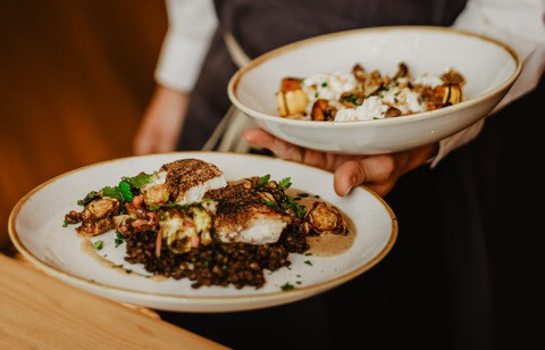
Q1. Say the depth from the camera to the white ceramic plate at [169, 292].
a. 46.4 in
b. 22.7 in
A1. b

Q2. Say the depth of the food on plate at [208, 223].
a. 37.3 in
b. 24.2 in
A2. b

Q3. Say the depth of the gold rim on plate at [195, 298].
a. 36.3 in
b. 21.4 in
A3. b

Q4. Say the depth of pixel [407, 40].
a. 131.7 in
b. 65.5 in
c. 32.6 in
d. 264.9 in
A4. c

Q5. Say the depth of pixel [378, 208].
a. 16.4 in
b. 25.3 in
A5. b

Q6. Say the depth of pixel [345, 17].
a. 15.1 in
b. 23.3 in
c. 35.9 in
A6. c

